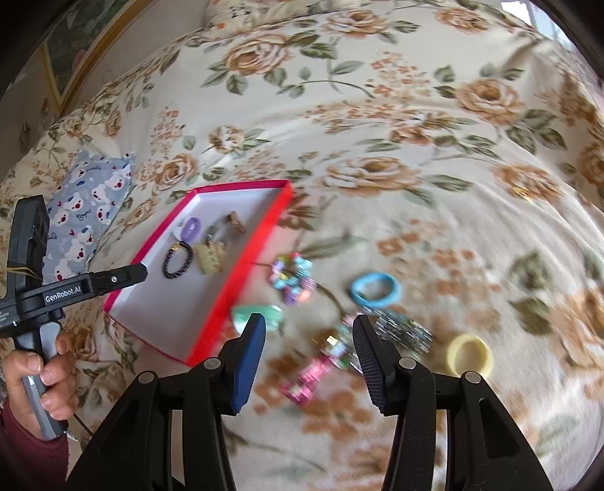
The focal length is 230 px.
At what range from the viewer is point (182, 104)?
0.467 metres

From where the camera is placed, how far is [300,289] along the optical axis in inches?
8.57

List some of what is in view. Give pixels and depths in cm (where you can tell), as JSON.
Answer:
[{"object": "shallow red-rimmed cardboard box", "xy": [241, 264], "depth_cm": 24.1}, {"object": "pink beaded hair tie", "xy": [305, 377]}, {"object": "glittery sequin clip", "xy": [399, 331], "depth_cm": 16.5}, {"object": "rose-patterned bedspread", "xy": [377, 132], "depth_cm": 40.1}]

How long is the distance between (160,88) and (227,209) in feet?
1.691

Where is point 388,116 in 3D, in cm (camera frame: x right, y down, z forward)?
(18.0, -31.1, 41.9)

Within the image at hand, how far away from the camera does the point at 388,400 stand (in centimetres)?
6.4

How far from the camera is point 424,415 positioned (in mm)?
49

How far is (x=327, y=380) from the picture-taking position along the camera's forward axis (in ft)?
0.500

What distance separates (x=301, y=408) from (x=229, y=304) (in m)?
0.125

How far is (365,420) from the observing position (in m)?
0.123

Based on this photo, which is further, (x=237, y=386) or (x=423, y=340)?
(x=423, y=340)

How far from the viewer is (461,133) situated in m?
0.338

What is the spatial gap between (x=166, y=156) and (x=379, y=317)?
0.689m

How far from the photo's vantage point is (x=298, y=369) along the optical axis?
0.165 metres

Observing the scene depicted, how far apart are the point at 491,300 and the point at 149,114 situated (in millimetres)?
873

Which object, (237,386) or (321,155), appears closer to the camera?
(237,386)

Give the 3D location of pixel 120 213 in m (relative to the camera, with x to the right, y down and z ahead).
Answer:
(-0.625, -0.152, 0.587)

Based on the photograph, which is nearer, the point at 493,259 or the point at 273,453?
the point at 273,453
